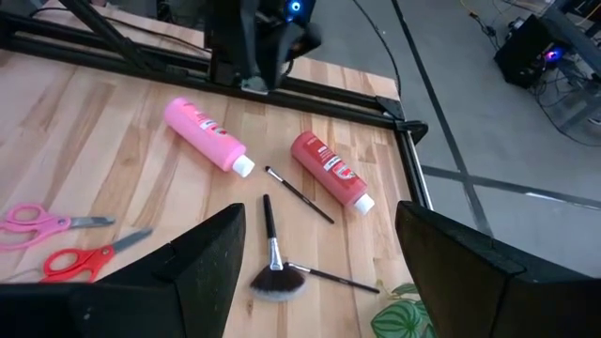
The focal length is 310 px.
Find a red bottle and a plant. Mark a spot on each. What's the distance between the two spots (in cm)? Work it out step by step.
Red bottle: at (317, 159), depth ≈ 49.2 cm
Plant: at (401, 322), depth ≈ 34.1 cm
Difference across the image ≈ 20.5 cm
Depth difference = 49.2 - 34.1 = 15.1 cm
Straight-line distance = √(difference across the image² + depth difference²) = √(20.5² + 15.1²) = 25.5 cm
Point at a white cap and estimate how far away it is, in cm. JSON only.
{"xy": [242, 165], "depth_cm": 45.6}
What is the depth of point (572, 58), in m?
2.88
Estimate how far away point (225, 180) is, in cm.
46.8
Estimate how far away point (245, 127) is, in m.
0.54
